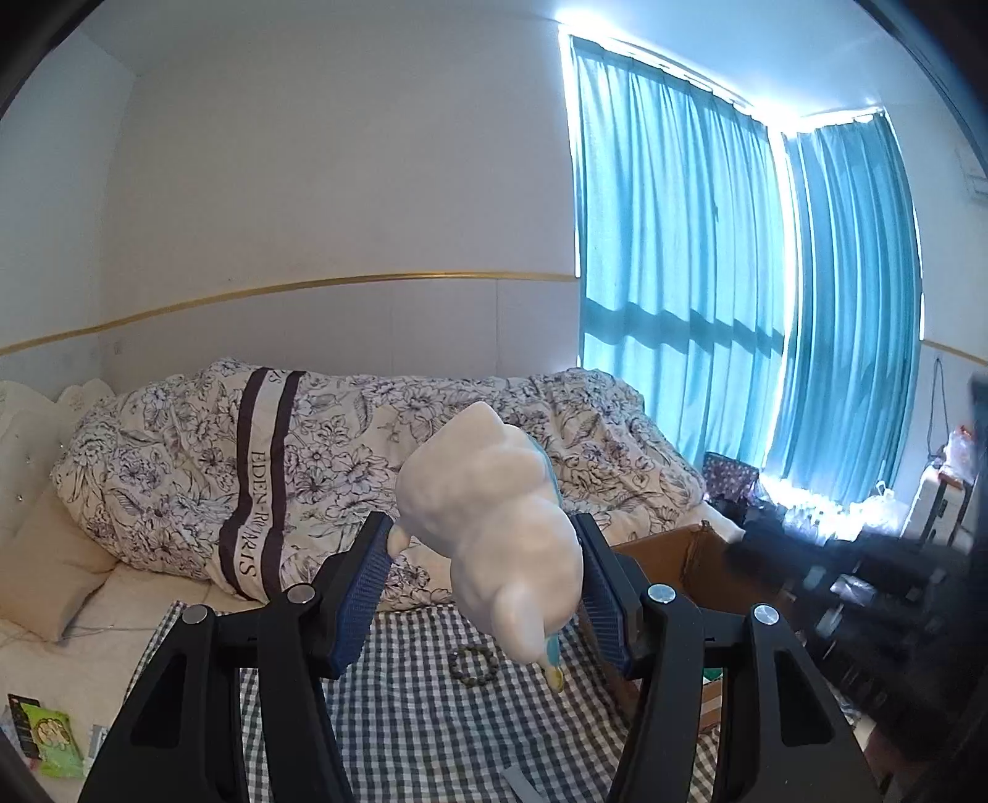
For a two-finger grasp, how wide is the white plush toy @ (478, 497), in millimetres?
The white plush toy @ (478, 497) is approximately 40mm in width.
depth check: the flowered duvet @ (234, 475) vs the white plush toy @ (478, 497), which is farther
Ranking the flowered duvet @ (234, 475) and the white plush toy @ (478, 497) by depth, the farther comes out as the flowered duvet.
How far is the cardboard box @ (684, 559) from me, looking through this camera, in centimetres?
From the viewpoint of this photo, the cardboard box @ (684, 559) is 55.1cm away.
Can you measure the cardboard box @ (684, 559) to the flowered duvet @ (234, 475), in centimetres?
The distance from the cardboard box @ (684, 559) to the flowered duvet @ (234, 475) is 94.8cm.
